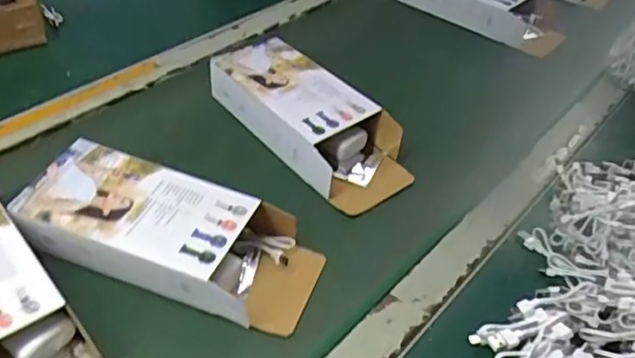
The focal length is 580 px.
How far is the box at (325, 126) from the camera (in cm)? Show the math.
Opposite edges: (237, 50), (397, 193)
True size: about 23.8 cm
Size in pixels = sqrt((397 - 237)^2 + (193 - 50)^2) = 215 px
Distance from the camera = focal length * true size / size in pixels = 580 * 23.8 / 215 = 64.2 cm
